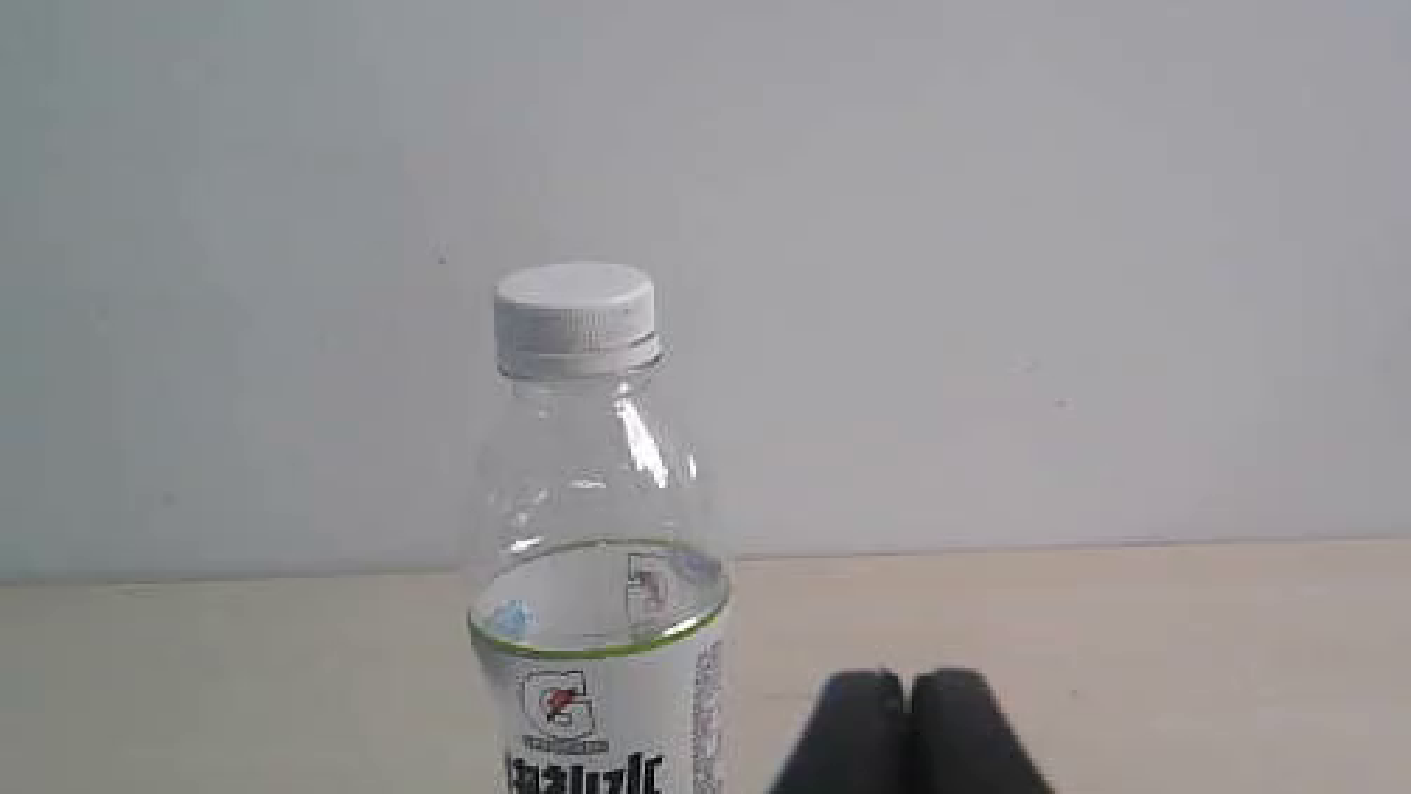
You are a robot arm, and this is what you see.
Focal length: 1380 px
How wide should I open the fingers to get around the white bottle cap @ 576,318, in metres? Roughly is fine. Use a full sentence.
To grasp the white bottle cap @ 576,318, the gripper must open about 0.04 m.
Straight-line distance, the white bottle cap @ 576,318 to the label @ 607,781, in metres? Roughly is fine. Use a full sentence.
Between the white bottle cap @ 576,318 and the label @ 607,781, the distance is 0.12 m.
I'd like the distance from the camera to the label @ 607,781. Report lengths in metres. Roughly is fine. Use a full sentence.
The depth of the label @ 607,781 is 0.36 m.
